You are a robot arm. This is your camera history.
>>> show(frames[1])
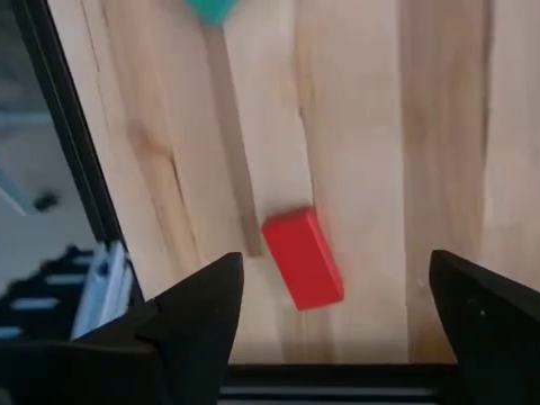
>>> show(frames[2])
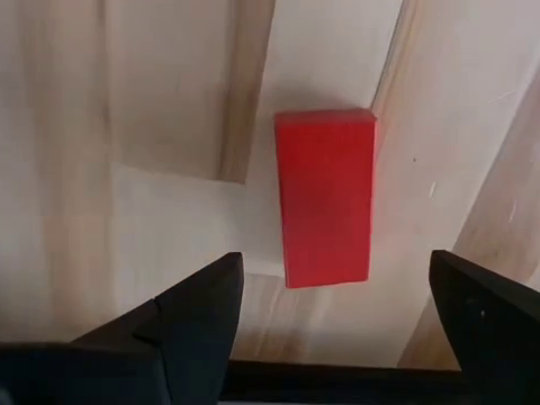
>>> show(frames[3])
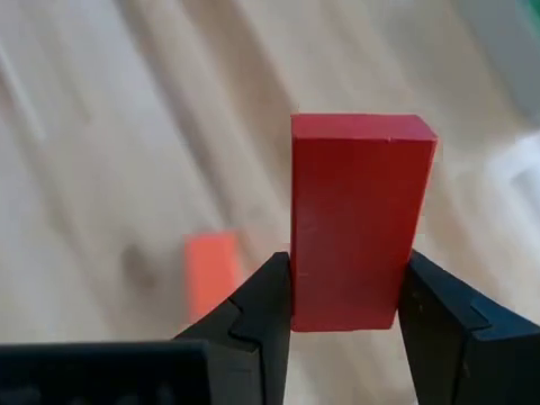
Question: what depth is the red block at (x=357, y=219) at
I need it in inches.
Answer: About 3.3 inches from the camera.

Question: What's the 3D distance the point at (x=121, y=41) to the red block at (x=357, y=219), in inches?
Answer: Somewhere around 10.5 inches.

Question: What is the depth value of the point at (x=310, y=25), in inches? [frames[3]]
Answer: About 11.6 inches.

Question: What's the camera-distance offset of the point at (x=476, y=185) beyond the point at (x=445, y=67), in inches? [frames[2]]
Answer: About 0.8 inches.

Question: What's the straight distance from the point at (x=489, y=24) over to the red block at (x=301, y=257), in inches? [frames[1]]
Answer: About 6.0 inches apart.

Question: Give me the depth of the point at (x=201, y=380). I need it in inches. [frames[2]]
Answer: It's roughly 3.0 inches from the lens.

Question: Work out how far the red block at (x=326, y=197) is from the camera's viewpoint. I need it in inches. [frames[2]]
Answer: Maybe 4.5 inches.

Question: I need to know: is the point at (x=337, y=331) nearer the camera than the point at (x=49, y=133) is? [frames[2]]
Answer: No

